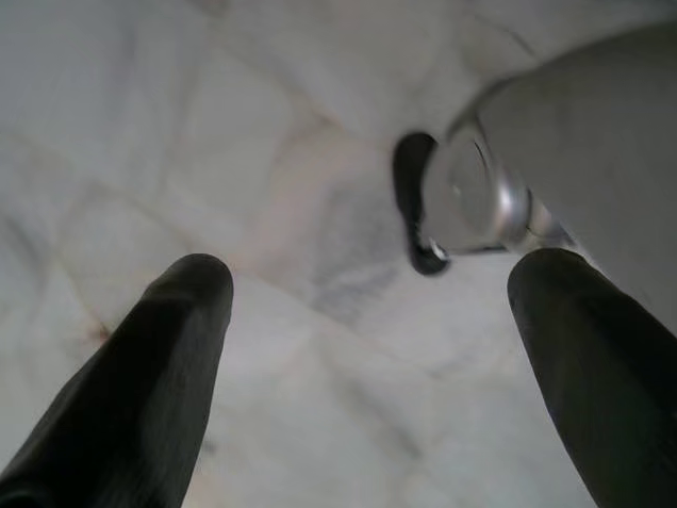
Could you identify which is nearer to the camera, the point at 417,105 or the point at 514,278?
the point at 514,278

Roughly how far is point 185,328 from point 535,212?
194 mm

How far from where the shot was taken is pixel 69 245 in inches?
25.22

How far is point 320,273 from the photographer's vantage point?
2.010ft

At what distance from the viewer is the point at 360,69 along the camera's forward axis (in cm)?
54.7

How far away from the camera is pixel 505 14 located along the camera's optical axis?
51.8 cm

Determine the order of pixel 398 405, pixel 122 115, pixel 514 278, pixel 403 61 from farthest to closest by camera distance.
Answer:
pixel 398 405, pixel 122 115, pixel 403 61, pixel 514 278

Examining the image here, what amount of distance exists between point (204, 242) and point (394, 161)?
0.291 metres

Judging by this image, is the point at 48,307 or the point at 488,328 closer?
the point at 488,328

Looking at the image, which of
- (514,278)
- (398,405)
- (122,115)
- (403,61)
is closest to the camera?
(514,278)

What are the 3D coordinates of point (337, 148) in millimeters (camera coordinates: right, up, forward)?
(-1, 140, 572)

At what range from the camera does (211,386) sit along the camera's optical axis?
8.9cm

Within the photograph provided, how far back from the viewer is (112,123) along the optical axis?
1.947 feet

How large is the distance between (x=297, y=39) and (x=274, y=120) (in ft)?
0.346

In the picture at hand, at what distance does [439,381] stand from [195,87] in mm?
536

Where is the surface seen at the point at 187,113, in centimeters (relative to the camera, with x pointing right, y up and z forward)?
(-20.4, 19.1, 58.0)

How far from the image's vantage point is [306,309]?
24.67 inches

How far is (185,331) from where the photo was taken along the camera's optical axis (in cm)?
7.3

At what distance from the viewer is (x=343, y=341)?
0.632 meters

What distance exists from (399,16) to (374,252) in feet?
0.995

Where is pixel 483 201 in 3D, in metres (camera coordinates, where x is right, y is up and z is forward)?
(0.082, 0.029, 0.241)

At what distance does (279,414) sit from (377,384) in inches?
6.37

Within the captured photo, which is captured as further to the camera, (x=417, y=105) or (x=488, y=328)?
(x=488, y=328)
